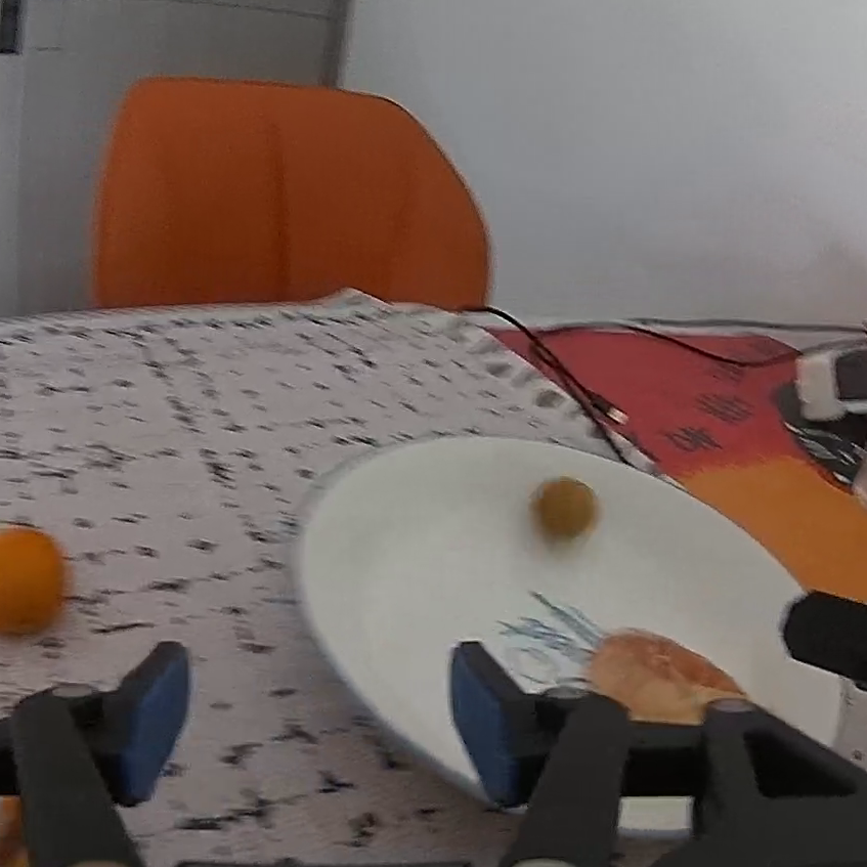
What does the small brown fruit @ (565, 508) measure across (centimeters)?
3 cm

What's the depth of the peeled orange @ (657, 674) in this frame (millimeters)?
237 mm

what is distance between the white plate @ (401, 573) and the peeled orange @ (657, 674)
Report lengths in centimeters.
10 cm

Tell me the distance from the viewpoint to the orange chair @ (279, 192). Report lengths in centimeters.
79 cm

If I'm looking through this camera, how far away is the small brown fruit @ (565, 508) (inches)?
12 in

